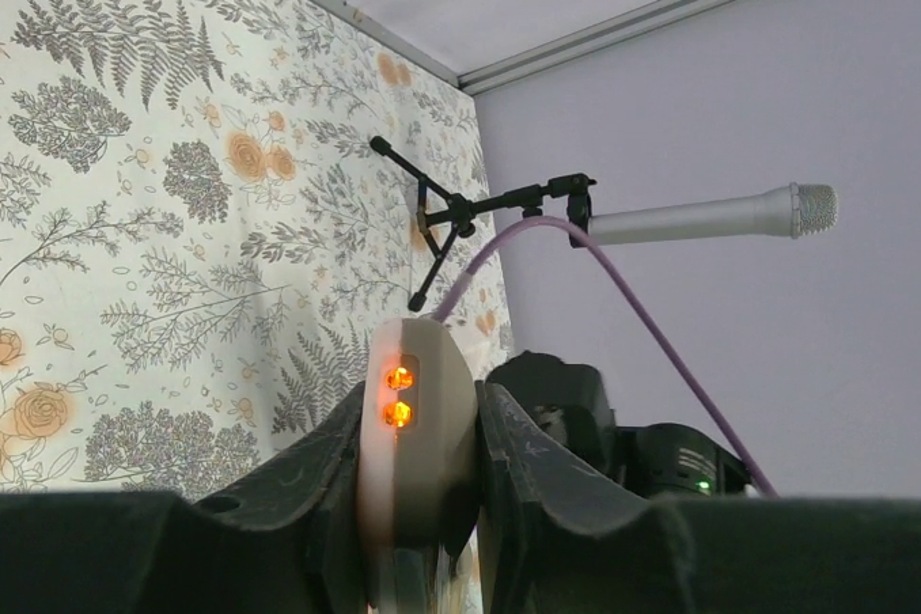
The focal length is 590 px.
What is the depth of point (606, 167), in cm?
85.7
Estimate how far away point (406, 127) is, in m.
0.718
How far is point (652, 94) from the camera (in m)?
0.819
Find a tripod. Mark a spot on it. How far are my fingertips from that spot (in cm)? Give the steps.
Where the fingertips would meet: pixel (434, 395), depth ≈ 14.9 cm
Tripod: pixel (526, 199), depth ≈ 62.6 cm
Ahead = object depth - fingertip depth = 62.6 - 14.9 = 47.7 cm
Right of the fingertips ≈ 9.1 cm
Down from the fingertips ≈ -15.0 cm
Straight-line distance = sqrt(ahead^2 + right^2 + down^2) = sqrt(47.7^2 + 9.1^2 + (-15.0)^2) = 50.8 cm
